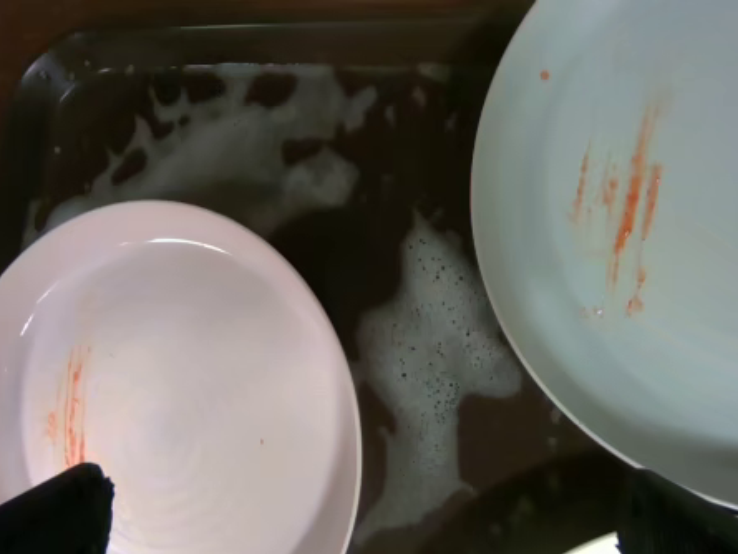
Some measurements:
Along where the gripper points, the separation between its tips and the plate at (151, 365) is 5 in.
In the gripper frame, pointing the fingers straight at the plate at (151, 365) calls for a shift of 4 in left and 2 in down.
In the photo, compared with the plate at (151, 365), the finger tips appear lower.
